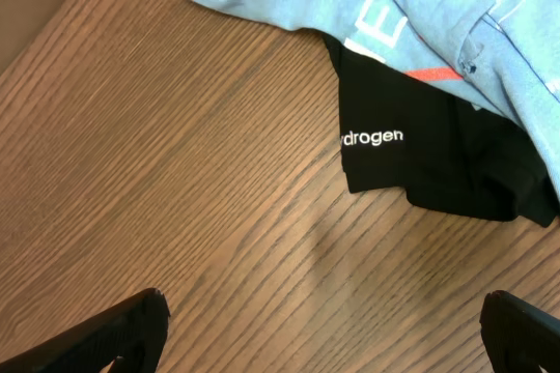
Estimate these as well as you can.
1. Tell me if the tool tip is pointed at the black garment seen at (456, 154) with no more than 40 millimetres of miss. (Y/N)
N
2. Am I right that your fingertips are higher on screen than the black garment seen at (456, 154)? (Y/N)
N
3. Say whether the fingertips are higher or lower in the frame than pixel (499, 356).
higher
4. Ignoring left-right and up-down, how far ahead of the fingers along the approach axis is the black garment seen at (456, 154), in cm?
13.0
